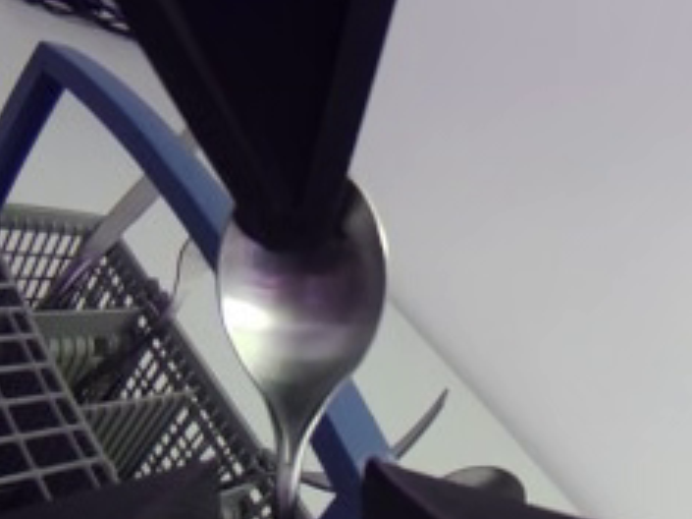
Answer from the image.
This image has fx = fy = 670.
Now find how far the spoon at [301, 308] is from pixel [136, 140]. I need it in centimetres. 11.2 centimeters
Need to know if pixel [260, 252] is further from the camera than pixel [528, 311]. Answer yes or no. no
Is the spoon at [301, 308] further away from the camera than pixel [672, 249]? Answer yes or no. no
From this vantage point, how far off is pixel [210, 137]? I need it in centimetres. 9.5 centimeters
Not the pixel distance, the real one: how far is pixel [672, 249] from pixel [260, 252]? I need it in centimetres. 63.6 centimeters
